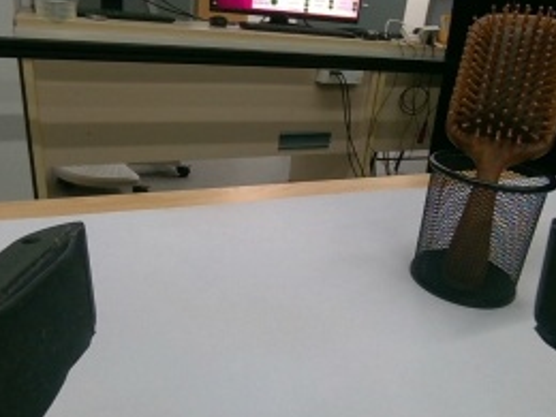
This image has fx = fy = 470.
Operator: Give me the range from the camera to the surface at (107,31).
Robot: Approx. 122.7 centimetres.
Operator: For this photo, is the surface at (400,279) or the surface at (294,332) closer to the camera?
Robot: The surface at (294,332).
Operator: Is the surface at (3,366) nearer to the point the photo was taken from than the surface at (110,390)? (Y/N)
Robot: Y.
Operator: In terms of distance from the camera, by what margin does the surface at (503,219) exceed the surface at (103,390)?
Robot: Approx. 8.2 centimetres.
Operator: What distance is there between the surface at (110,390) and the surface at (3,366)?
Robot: Approx. 20.1 centimetres.
